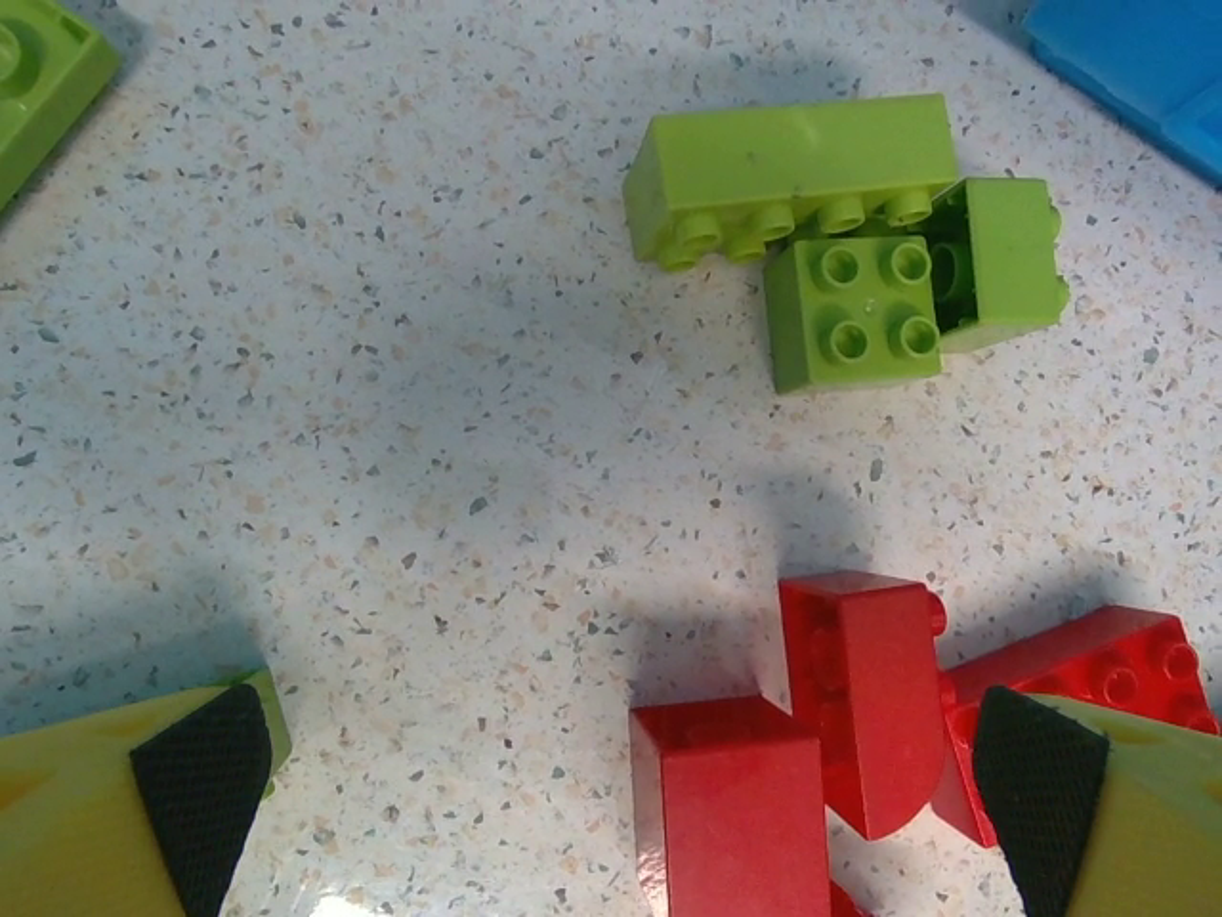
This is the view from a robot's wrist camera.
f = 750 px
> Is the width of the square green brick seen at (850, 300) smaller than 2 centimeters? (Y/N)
N
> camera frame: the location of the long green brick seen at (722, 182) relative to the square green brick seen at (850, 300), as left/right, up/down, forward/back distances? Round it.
left: 3 centimeters; up: 2 centimeters; back: 2 centimeters
